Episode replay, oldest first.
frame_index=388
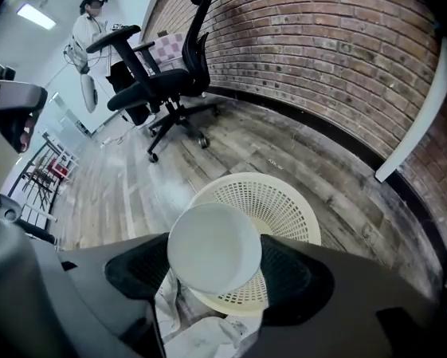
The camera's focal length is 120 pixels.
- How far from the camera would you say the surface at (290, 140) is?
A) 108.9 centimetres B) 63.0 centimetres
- B) 63.0 centimetres
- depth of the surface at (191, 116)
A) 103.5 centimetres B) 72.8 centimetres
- A) 103.5 centimetres
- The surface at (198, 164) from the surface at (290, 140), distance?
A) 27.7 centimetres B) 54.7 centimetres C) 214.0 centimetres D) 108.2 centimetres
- B) 54.7 centimetres
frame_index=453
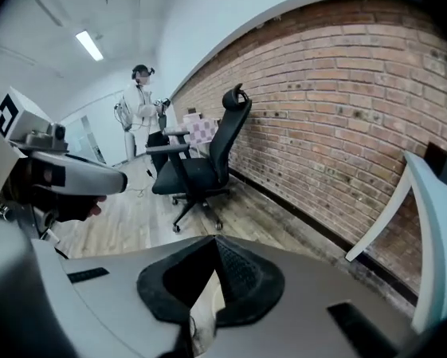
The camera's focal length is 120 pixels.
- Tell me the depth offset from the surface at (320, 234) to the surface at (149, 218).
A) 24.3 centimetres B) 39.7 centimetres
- B) 39.7 centimetres
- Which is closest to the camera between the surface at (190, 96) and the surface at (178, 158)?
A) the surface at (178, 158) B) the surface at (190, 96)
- A) the surface at (178, 158)
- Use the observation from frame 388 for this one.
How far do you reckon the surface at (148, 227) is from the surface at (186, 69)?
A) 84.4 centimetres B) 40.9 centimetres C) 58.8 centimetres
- A) 84.4 centimetres
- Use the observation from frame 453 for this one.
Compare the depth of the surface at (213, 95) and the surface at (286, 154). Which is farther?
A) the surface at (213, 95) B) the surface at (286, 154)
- A) the surface at (213, 95)
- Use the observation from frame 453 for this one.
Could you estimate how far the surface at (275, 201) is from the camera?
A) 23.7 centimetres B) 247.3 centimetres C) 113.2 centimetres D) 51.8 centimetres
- C) 113.2 centimetres
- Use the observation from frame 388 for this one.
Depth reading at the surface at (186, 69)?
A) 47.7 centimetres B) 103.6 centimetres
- A) 47.7 centimetres
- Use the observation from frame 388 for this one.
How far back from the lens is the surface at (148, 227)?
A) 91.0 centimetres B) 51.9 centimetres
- B) 51.9 centimetres
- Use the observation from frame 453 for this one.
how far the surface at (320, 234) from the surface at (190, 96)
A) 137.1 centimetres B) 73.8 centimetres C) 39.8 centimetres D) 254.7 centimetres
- D) 254.7 centimetres
